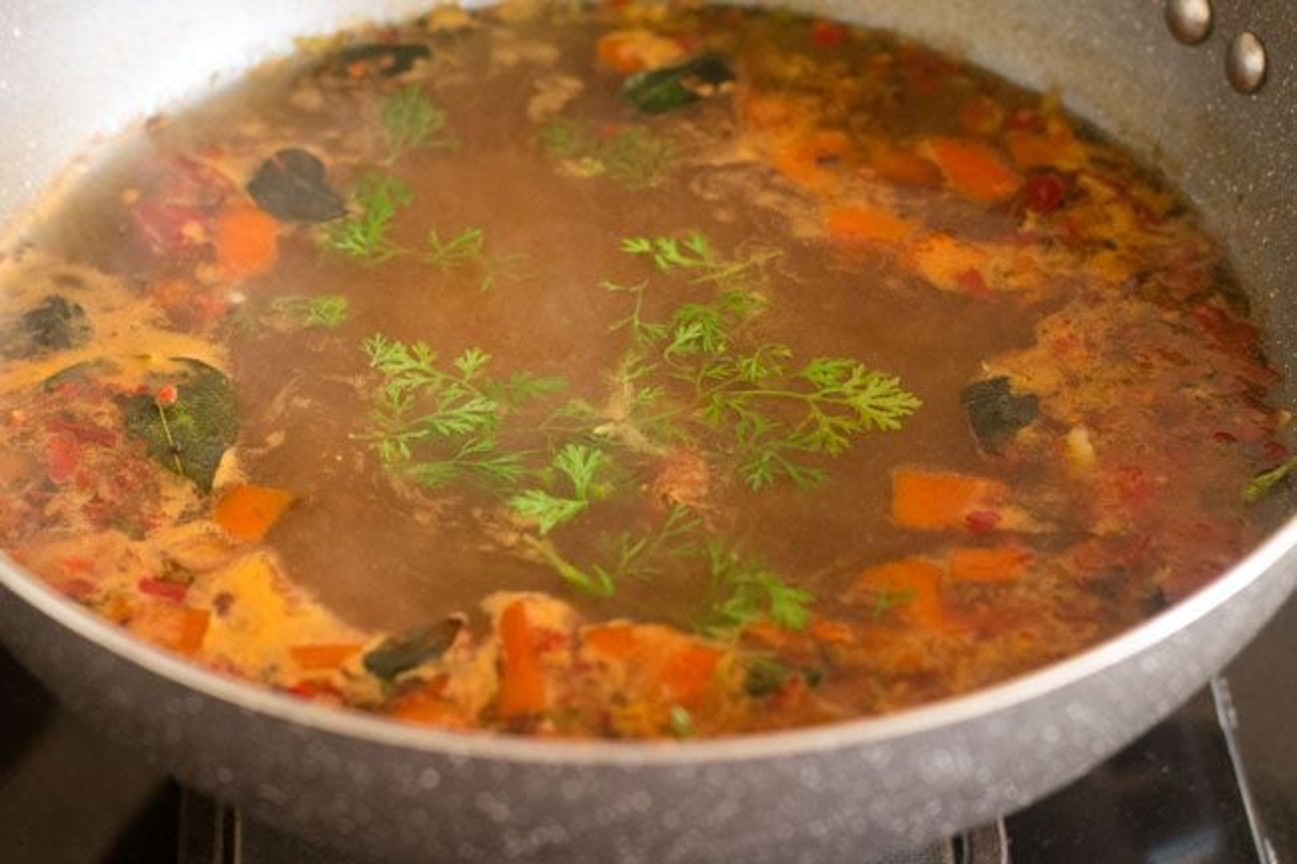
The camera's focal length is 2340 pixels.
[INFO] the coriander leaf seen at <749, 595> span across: 2cm
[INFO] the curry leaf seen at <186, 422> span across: 2cm
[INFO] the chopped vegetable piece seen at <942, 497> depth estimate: 41cm
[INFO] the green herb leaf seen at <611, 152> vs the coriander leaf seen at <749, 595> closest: the coriander leaf
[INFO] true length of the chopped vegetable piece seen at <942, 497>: 2cm
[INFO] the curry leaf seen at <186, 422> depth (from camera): 42cm
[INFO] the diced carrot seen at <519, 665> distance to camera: 38cm
